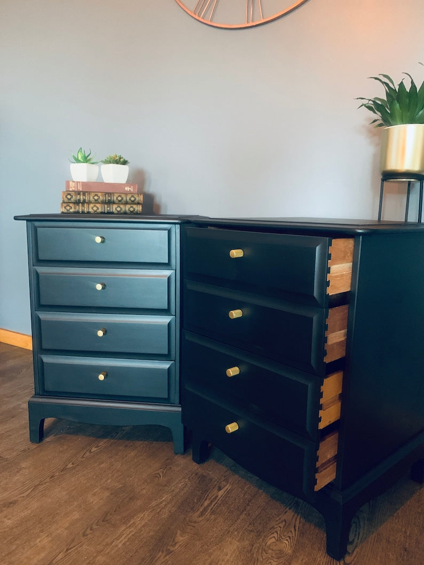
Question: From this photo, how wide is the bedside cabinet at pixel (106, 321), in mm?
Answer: Roughly 454 mm

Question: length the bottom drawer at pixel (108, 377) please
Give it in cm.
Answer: Roughly 42.7 cm

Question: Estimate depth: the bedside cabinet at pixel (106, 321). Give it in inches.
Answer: Roughly 76.8 in

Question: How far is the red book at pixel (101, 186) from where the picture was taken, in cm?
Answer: Roughly 213.3 cm

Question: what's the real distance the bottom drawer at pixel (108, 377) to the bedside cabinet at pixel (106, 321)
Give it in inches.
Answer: Roughly 7.1 in

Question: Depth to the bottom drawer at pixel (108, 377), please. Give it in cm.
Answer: Roughly 198.5 cm

